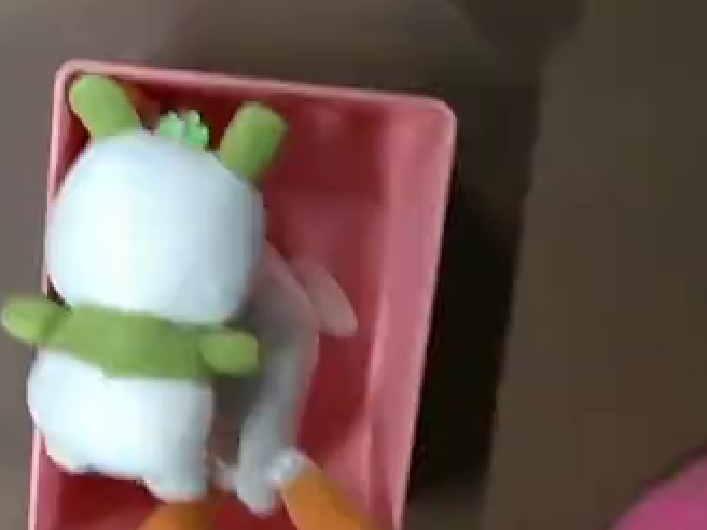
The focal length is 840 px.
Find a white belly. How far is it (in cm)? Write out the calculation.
Location: (139, 429)
Edge pixels: (31, 409), (206, 446)
Apparent span = √((206 - 31)² + (446 - 409)²) = 179 px
Real span ≈ 10.5 cm
Depth = focal length × real span / apparent span = 840 × 10.5 / 179 = 49.3 cm
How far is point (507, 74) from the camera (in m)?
0.60
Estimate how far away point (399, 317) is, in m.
0.58
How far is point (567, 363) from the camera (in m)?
0.64
